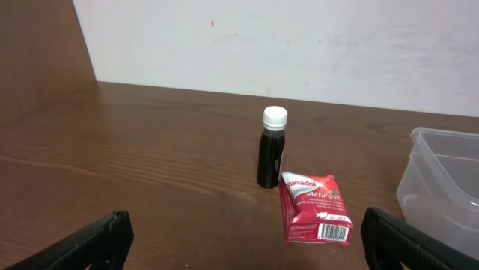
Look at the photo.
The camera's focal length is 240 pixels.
**Question:** How wide is the white cap where the fingers would close on it, in meters? Number only.
**Answer:** 0.028

**Question:** How far from the camera would you say the white cap is, in meters? Number only.
**Answer:** 0.297

